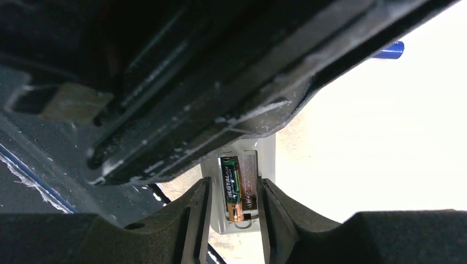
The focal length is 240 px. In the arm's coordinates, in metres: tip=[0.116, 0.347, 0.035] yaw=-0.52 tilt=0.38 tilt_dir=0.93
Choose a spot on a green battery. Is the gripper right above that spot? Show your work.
Green battery: at (229, 161)
Going straight down, the gripper lands at: (234, 175)
Error right in the picture ≈ -0.003 m
Error up in the picture ≈ 0.010 m
Picture right, in the arm's axes = (cos(yaw), sin(yaw)) = (cos(-0.52), sin(-0.52)) = (0.868, -0.497)
Picture up, in the arm's axes = (-sin(yaw), cos(yaw)) = (0.497, 0.868)
Move = error right × picture right + error up × picture up = -0.003 × (0.868, -0.497) + 0.010 × (0.497, 0.868) = (0.002, 0.010) m
Goal = tip + move = (0.116, 0.347) + (0.002, 0.010) = (0.118, 0.357) m
Length of the move = √(0.002² + 0.010²) = 0.010 m
Lined up (within 0.02 m)? 0.010 < 0.02, so yes
